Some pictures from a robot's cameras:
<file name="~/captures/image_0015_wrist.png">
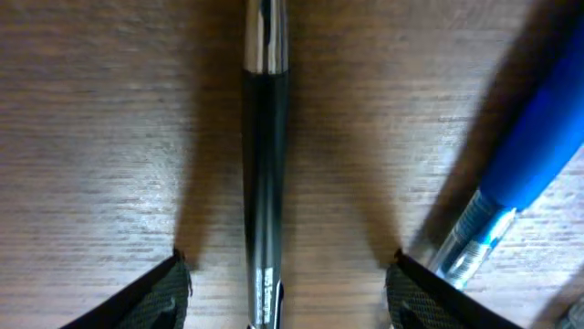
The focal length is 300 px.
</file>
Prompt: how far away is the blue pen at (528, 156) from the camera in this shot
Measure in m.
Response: 0.063m.

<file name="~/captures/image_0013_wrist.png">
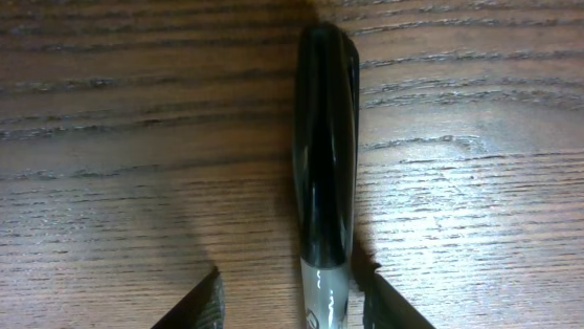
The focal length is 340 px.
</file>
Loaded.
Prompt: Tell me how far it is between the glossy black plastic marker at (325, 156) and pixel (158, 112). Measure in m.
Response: 0.037m.

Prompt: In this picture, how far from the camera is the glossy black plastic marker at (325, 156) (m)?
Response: 0.068m.

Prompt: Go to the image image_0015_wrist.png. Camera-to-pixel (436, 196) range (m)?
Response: 0.081m.

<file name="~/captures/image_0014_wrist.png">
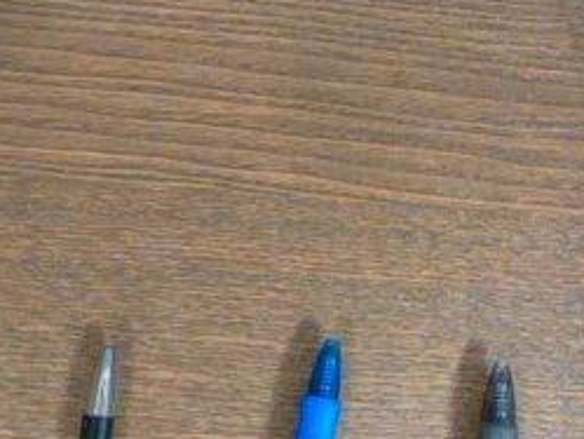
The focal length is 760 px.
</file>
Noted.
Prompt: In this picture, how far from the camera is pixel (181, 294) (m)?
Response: 0.221m.

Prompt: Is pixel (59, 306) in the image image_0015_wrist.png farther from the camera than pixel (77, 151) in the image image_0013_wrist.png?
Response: Yes.

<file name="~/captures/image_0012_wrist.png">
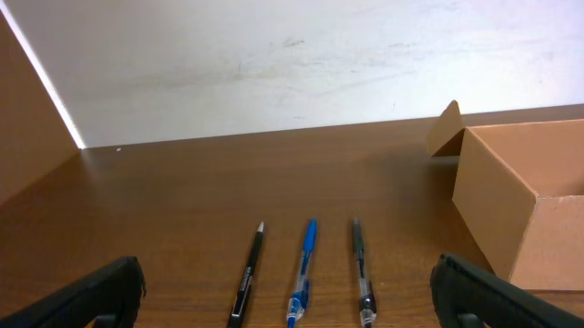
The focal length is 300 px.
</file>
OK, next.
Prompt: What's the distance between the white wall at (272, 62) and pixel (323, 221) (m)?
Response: 0.341m.

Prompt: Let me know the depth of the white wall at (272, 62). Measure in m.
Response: 0.569m.

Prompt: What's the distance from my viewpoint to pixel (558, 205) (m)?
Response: 0.212m.

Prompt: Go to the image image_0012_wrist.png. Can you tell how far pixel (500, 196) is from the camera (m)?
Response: 0.257m.

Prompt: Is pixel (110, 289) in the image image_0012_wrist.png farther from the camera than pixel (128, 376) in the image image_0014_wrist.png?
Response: No.

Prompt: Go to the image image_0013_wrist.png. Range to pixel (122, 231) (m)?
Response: 0.088m.

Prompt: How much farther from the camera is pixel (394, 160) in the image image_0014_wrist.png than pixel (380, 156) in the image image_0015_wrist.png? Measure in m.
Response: 0.165m.

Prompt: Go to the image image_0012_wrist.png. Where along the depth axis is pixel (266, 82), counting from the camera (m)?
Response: 0.590m.

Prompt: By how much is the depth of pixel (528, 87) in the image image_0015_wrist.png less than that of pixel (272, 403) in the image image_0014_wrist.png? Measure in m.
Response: 0.157m.

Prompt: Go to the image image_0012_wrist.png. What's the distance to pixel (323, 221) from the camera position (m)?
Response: 0.368m.

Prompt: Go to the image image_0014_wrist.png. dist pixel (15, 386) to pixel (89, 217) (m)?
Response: 0.053m.

